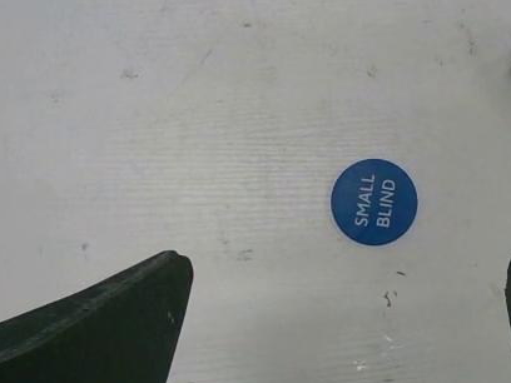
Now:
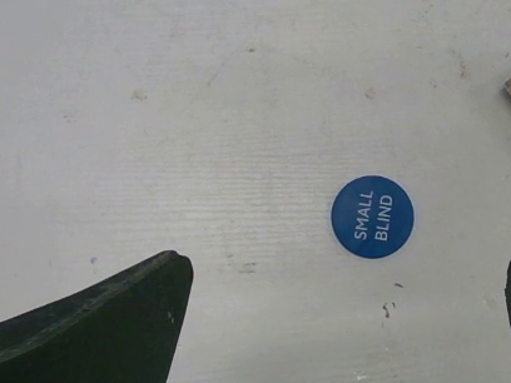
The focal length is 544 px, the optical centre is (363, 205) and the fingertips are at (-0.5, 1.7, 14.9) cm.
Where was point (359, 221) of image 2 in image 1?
[360, 207]
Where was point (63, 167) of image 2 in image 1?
[52, 149]
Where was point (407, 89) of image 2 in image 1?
[412, 67]
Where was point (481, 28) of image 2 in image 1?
[492, 0]
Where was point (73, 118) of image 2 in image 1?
[61, 98]
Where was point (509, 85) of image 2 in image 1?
out of view
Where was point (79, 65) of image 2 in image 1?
[67, 42]
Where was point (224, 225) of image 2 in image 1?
[219, 211]
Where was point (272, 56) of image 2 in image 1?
[269, 32]
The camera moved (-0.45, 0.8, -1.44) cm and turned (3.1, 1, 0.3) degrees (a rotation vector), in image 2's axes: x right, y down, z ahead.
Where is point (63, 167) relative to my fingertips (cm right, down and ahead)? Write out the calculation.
Same point in image 1: (52, 149)
Lens distortion: small
Corrected for the turn = (52, 149) rotated by (-3.1, -1, -0.3) degrees = (40, 180)
Disparity in x = 40 - 63 = -23 px
Pixels from centre = 40 - 363 = -323 px
Depth = (focal length * move right - pixels from centre * move ahead) / disparity = (544 * (-0.45) - (-323) * (-1.44)) / (-23) = (-244.8 - 465.12) / (-23) = -709.92 / (-23) = 30.9 cm
Right of the camera: about -17.3 cm
Down from the camera: about -2.2 cm
Offset = (right, down, depth) - fingertips = (-17.3, -2.2, 30.9) - (-0.5, 1.7, 14.9) = (-16.8, -3.9, 16.0) cm
Between the fingers? no
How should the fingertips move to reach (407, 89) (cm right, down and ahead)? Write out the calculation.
Same point in image 1: (412, 67)
Lens distortion: small
Corrected for the turn = (412, 67) rotated by (-3.1, -1, -0.3) degrees = (401, 98)
Disparity in y = 98 - 89 = 9 px, too small to triangulate
Depth: about 33.6 cm
Right of the camera = (x - centre x) * depth / focal length = (407 - 363) * 33.6 / 544 = 2.7 cm
Down from the camera = (y - centre y) * depth / focal length = (89 - 205) * 33.6 / 544 = -7.2 cm
Offset = (right, down, depth) - fingertips = (2.7, -7.2, 33.6) - (-0.5, 1.7, 14.9) = (3.2, -8.9, 18.7) cm
Between the fingers? no
